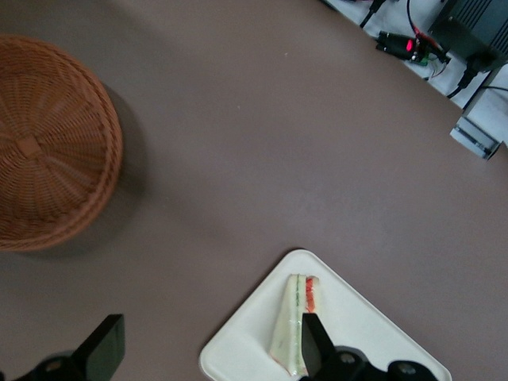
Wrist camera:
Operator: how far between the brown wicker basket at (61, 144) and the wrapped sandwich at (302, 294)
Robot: ~43.4 centimeters.
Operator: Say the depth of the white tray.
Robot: ~50.1 centimeters.
